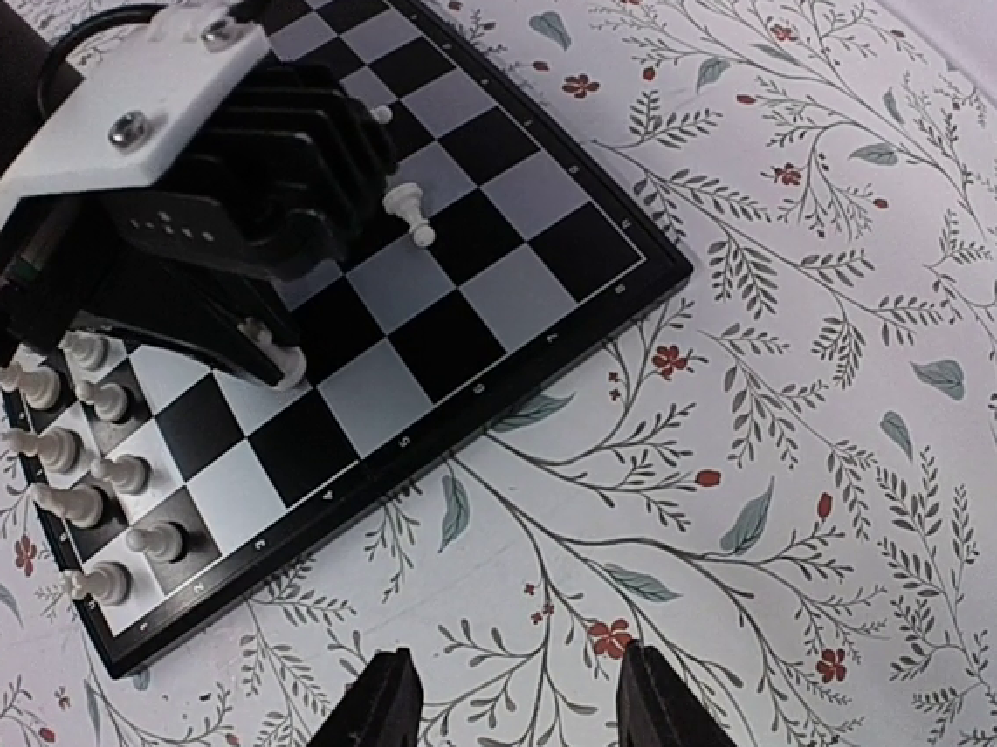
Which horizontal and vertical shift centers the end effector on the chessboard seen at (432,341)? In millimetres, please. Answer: 28 to the left, 7 up
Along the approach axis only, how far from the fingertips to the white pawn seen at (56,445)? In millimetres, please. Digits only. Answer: 104
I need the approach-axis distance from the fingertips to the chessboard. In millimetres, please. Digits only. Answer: 134
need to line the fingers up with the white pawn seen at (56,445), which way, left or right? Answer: left
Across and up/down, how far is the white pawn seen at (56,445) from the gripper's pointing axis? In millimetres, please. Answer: 188 to the left, 25 down
